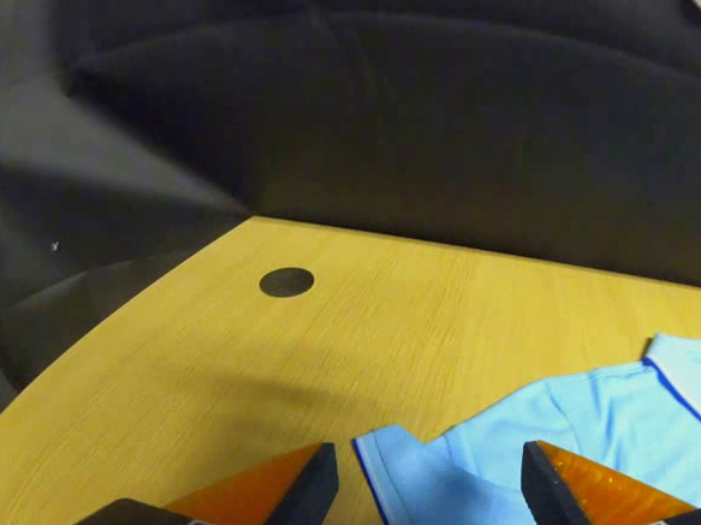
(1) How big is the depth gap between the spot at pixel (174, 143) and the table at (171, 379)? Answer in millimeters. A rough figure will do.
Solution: That's about 161 millimetres.
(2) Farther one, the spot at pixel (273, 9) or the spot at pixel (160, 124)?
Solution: The spot at pixel (160, 124) is deeper.
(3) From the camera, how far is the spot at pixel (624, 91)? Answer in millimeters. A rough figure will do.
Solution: 218 millimetres from the camera.
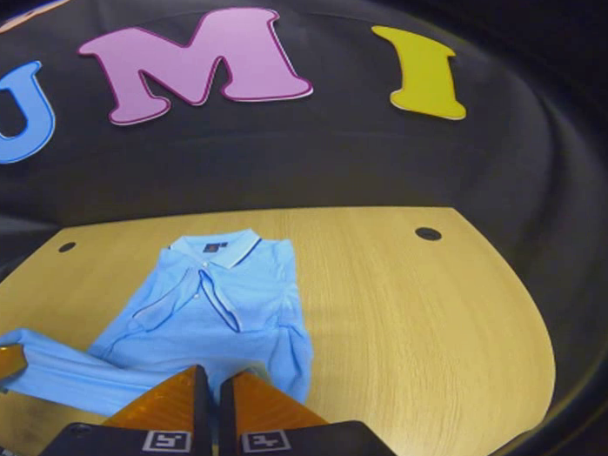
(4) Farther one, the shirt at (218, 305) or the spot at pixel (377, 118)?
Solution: The spot at pixel (377, 118) is deeper.
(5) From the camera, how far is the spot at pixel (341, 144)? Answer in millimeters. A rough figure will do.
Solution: 523 millimetres from the camera.
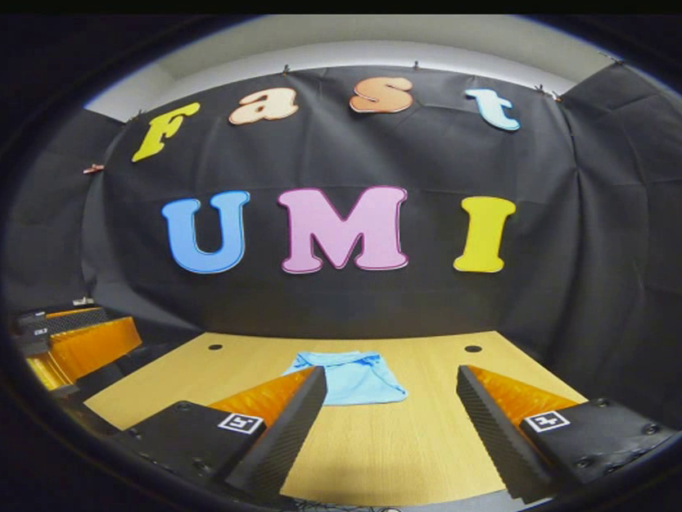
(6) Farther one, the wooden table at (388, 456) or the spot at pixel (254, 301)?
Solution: The spot at pixel (254, 301) is deeper.
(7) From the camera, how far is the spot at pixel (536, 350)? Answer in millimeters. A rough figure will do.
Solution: 670 millimetres from the camera.
